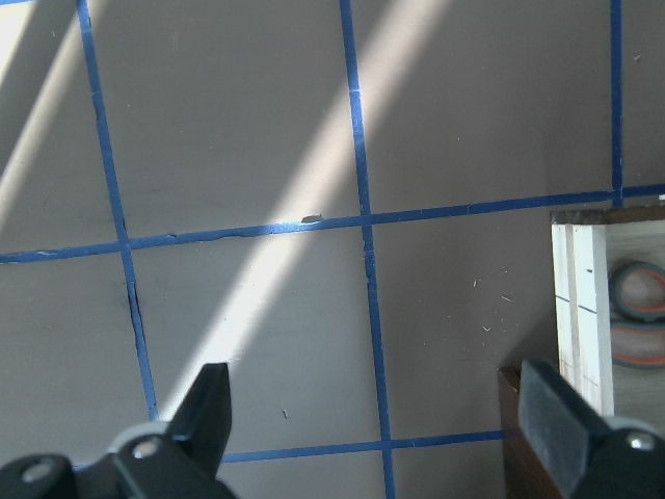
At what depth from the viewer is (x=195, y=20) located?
1.436 feet

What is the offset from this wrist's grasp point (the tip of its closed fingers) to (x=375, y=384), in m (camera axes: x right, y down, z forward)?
(0.024, 0.099, 0.332)

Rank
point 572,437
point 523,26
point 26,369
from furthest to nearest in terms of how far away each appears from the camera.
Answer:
point 26,369 > point 523,26 > point 572,437

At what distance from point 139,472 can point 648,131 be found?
0.50 meters

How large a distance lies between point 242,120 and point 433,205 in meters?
0.20

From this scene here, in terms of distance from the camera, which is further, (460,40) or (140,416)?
(140,416)

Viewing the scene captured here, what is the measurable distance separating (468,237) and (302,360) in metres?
0.20

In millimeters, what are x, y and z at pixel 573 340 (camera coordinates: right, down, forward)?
(161, 64, 336)

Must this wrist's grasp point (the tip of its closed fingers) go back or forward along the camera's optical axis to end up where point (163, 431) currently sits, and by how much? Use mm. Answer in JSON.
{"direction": "back", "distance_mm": 55}

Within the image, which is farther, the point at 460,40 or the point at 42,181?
the point at 42,181

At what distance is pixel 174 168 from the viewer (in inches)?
18.09

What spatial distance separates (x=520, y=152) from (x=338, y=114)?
0.564 ft

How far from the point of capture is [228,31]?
0.44 meters

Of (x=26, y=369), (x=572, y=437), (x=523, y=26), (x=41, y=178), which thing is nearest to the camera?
(x=572, y=437)

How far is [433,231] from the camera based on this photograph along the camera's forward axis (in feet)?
1.52

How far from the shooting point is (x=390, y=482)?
0.51 meters

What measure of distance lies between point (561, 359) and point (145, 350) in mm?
386

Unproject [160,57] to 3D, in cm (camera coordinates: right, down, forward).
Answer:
(-16.5, -17.4, 44.4)

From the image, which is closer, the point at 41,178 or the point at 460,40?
the point at 460,40

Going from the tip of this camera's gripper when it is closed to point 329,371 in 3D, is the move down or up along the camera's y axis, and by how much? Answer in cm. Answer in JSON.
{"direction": "down", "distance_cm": 8.6}

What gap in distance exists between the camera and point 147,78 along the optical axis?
447 millimetres

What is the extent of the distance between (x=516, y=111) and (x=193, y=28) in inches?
11.95

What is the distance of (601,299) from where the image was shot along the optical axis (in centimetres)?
30.0

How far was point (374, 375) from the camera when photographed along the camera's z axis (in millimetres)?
489

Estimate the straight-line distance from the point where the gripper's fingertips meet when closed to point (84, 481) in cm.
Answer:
9.0

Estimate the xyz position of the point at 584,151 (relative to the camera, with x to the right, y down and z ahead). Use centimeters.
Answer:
(22.5, -8.9, 44.8)

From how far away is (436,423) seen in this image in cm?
49.6
